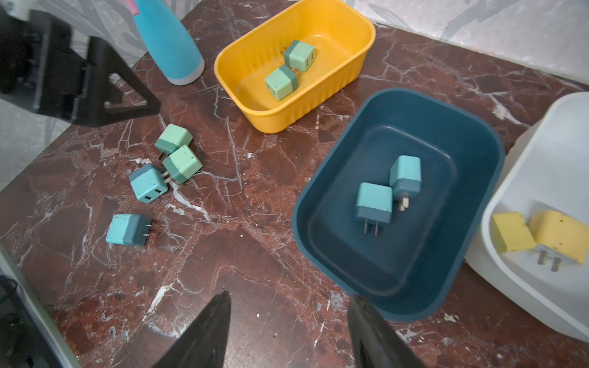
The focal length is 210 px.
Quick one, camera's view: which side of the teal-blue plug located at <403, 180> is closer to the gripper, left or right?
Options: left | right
left
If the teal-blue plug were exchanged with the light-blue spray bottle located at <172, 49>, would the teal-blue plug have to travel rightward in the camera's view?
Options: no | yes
no
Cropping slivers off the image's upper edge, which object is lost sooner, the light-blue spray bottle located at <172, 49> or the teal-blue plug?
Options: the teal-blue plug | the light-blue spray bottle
the light-blue spray bottle
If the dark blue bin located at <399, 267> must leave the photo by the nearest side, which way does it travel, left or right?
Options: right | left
right
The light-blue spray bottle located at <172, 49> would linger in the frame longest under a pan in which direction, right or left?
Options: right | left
left
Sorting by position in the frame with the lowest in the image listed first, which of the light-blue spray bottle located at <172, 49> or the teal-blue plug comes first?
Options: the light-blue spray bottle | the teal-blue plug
the teal-blue plug
